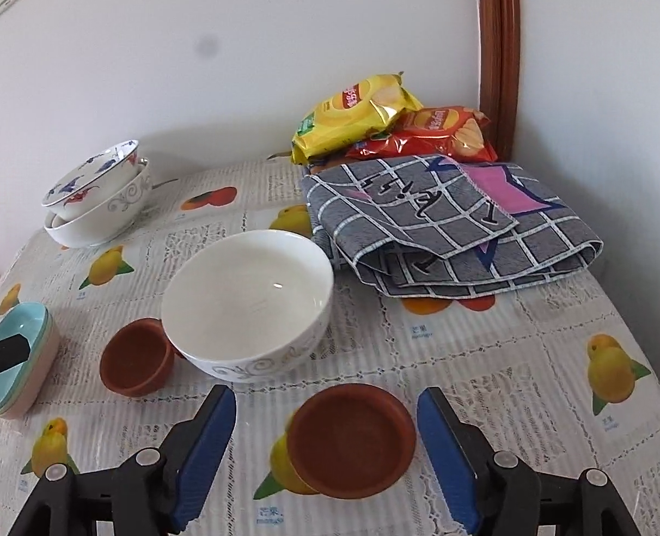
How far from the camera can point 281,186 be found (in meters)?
0.45

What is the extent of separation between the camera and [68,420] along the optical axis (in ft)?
0.69

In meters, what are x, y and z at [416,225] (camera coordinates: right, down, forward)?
(0.078, -0.040, 0.298)

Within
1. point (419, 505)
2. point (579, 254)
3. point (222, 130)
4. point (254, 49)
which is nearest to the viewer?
point (419, 505)

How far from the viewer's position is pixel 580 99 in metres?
0.34

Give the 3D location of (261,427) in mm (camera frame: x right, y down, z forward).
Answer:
(-47, 107, 206)

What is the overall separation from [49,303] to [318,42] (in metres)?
0.55

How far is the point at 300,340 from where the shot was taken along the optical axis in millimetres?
191

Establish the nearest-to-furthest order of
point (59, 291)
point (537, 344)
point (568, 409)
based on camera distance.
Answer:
1. point (568, 409)
2. point (537, 344)
3. point (59, 291)

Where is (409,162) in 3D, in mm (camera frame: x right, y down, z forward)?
(86, -117, 349)

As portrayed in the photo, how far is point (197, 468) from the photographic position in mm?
70

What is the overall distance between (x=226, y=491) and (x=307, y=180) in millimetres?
298

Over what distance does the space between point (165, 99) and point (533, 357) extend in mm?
605

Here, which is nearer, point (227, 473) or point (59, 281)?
point (227, 473)

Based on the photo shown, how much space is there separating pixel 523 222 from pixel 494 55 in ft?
1.26

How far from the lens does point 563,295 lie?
10.11 inches

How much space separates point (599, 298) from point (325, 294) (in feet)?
0.88

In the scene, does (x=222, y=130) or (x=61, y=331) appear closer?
(x=61, y=331)

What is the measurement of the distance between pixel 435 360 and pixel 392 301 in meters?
0.06

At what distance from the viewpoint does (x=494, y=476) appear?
6.3 centimetres

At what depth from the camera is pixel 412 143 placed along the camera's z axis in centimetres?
40.8

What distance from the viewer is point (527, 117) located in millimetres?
470

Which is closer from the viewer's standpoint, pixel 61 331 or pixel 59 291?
pixel 61 331
